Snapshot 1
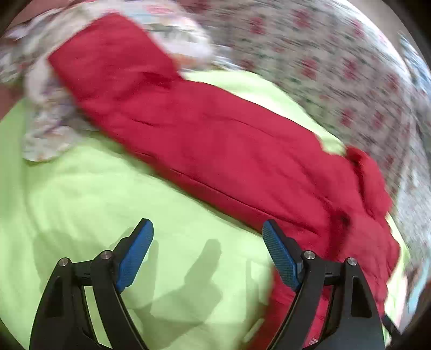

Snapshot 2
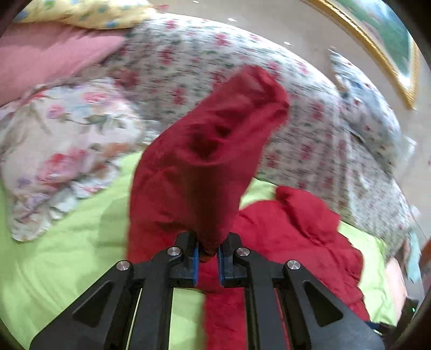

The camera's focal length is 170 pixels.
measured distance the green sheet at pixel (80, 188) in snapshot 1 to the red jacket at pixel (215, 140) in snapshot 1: 15.0 centimetres
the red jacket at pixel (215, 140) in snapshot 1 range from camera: 16.9 centimetres
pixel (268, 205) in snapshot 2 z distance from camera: 34.5 centimetres
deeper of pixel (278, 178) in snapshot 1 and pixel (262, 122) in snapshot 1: pixel (262, 122) in snapshot 1
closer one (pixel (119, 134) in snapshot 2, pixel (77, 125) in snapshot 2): pixel (77, 125) in snapshot 2
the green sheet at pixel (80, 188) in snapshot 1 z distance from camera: 13.2 centimetres
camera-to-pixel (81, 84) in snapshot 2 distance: 24.1 centimetres
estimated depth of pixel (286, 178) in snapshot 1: 16.3 centimetres
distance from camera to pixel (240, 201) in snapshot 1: 14.9 centimetres
